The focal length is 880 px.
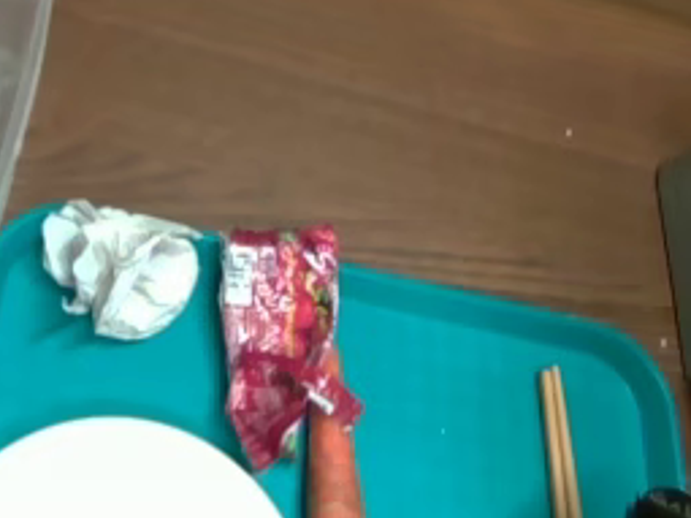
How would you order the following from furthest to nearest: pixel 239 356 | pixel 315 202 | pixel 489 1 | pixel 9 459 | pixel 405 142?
pixel 489 1, pixel 405 142, pixel 315 202, pixel 239 356, pixel 9 459

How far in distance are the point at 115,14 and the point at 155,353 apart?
22.8 cm

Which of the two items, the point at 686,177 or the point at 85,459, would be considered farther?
the point at 686,177

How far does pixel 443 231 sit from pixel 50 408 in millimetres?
270

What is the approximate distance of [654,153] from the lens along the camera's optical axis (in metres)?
0.677

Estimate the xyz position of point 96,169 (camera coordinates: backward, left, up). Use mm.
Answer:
(-495, 145, 52)

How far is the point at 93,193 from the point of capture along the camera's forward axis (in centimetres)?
48.8

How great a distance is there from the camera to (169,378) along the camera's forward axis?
1.509 feet

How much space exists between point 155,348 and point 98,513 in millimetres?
91

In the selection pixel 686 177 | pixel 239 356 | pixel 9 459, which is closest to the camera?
pixel 9 459

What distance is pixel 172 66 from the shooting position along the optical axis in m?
0.545

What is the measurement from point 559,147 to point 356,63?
15.6cm

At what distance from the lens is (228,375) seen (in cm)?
47.2

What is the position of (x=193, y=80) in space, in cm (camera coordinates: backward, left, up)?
(-54.7, 9.7, 11.4)

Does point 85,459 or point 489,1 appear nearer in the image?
point 85,459

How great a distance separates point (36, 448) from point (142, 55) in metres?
0.259

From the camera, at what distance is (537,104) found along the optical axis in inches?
25.71

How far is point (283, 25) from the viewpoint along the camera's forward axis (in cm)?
59.3

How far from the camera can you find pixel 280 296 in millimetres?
473

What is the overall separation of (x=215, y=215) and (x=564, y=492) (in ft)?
0.827

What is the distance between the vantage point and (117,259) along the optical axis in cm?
42.5

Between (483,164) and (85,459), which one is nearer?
(85,459)

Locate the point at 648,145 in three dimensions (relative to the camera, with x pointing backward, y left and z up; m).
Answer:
(-0.679, -0.217, 0.084)
